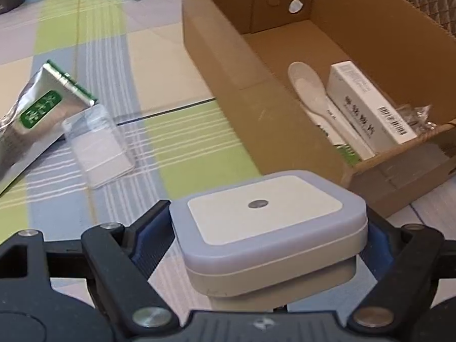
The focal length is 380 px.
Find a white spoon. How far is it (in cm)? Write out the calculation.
Position in the image: (306, 81)
Edge pixels: (291, 63), (356, 153)
Apparent size = √((356 − 291)² + (153 − 63)²) = 111 px
Real size ≈ 12.1 cm
Depth = focal length × real size ÷ apparent size = 380 × 12.1 ÷ 111 = 41.4 cm
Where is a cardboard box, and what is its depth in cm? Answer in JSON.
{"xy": [241, 69], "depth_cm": 33.5}
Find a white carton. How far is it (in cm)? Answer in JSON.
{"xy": [376, 120], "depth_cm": 34.8}
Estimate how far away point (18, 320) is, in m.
0.052
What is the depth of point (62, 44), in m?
0.494
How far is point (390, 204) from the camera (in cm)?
32.4
